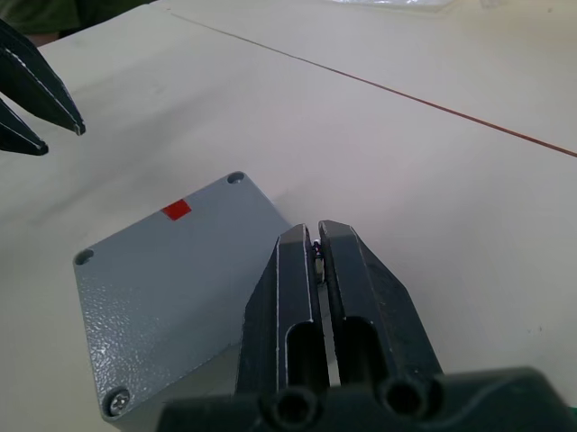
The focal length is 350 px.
Say the depth of the spot at x=292, y=293. Round it. Say it as you would aloud.
Answer: three inches
If you stretched a string from the spot at x=494, y=408 straight to the spot at x=459, y=370, how long would it be? Round it. Say it as you would aloud.
Answer: four inches
Tell me the distance from the viewpoint to the spot at x=215, y=269. Round it. Say it as you would aloud.
Answer: four inches
Give me the depth of the spot at x=503, y=368. Round it. Say it as you would aloud.
Answer: five inches
Based on this photo, what's the distance between the spot at x=215, y=269 and the spot at x=203, y=124? Round it. Say it as you would aloud.
Answer: eight inches
Please verify whether the lens is less than 0.8 inches from the spot at x=494, y=408. Answer yes or no.
Answer: no
Could you estimate how far the spot at x=203, y=124 is from the camera? Round it. Say it as you would aloud.
Answer: eleven inches
what depth is the spot at x=291, y=252 at
Round it. Say it as you would aloud.
Answer: three inches
